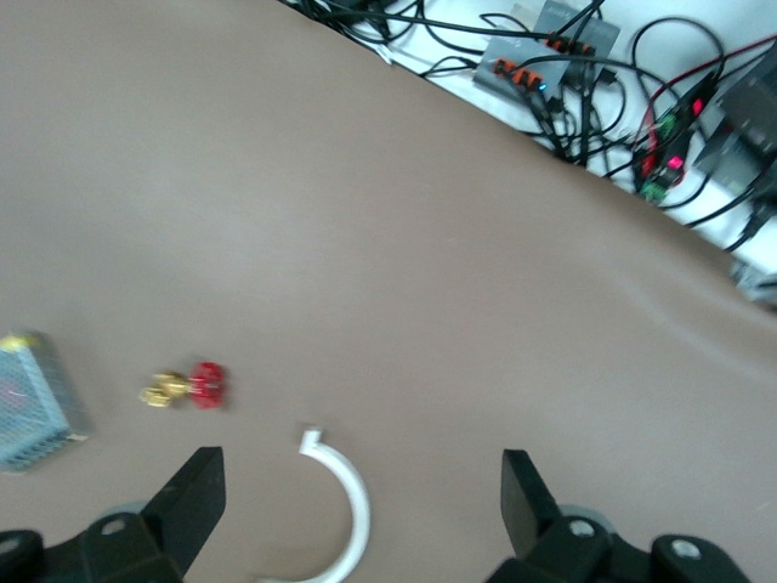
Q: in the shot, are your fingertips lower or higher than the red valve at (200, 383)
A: lower
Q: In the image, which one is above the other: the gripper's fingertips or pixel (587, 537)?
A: the gripper's fingertips
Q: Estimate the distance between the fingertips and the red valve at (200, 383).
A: roughly 37.8 cm
